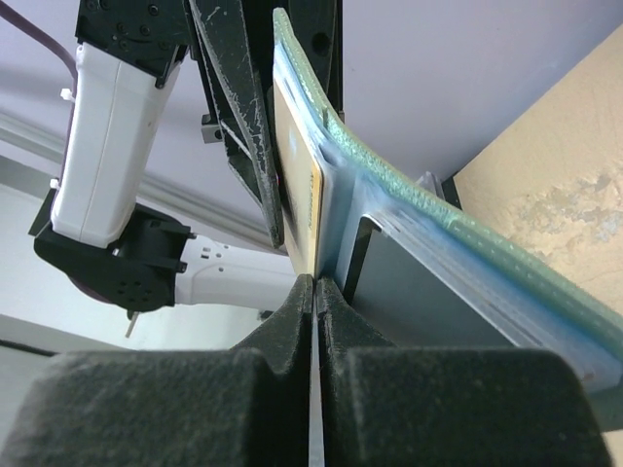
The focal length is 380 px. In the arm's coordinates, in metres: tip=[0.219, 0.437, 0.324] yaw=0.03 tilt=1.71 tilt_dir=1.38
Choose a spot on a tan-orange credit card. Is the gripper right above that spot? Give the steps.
Tan-orange credit card: at (297, 185)
Going straight down, the gripper lands: right of the picture
Gap right in the picture ~ 0.024 m, after correcting for the viewing angle (in raw pixels, the point is left of the landing spot)
Gap up in the picture ~ 0.016 m
Picture right, in the arm's axes = (cos(yaw), sin(yaw)) = (cos(0.03), sin(0.03)) = (1.000, 0.030)
Picture up, in the arm's axes = (-sin(yaw), cos(yaw)) = (-0.030, 1.000)
Move = gap right * picture right + gap up * picture up = 0.024 * (1.000, 0.030) + 0.016 * (-0.030, 1.000) = (0.024, 0.017) m
Target = tip + move = (0.219, 0.437) + (0.024, 0.017) = (0.243, 0.454) m
Distance to move = sqrt(0.024**2 + 0.017**2) = 0.029 m
Lined up (within 0.02 m)? 0.029 >= 0.02, so no
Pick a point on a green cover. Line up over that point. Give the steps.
Green cover: at (419, 198)
Going straight down, the gripper lands: right of the picture
Gap right in the picture ~ 0.059 m, after correcting for the viewing angle (in raw pixels, the point is left of the landing spot)
Gap up in the picture ~ -0.028 m
Picture right, in the arm's axes = (cos(yaw), sin(yaw)) = (cos(0.03), sin(0.03)) = (1.000, 0.030)
Picture up, in the arm's axes = (-sin(yaw), cos(yaw)) = (-0.030, 1.000)
Move = gap right * picture right + gap up * picture up = 0.059 * (1.000, 0.030) + (-0.028) * (-0.030, 1.000) = (0.060, -0.026) m
Target = tip + move = (0.219, 0.437) + (0.060, -0.026) = (0.279, 0.411) m
Distance to move = sqrt(0.060**2 + (-0.026)**2) = 0.065 m
Lined up before the move (within 0.02 m)? 0.065 >= 0.02, so no
